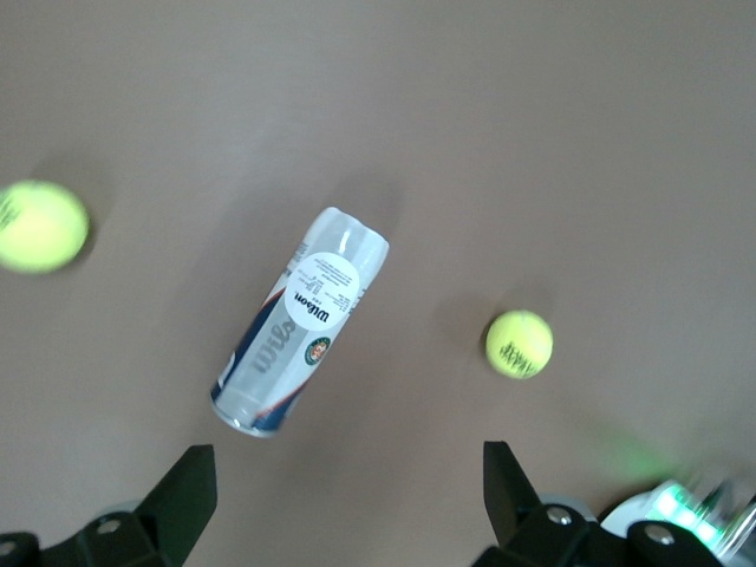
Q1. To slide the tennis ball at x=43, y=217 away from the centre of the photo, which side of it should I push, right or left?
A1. right

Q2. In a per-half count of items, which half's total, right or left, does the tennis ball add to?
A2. left

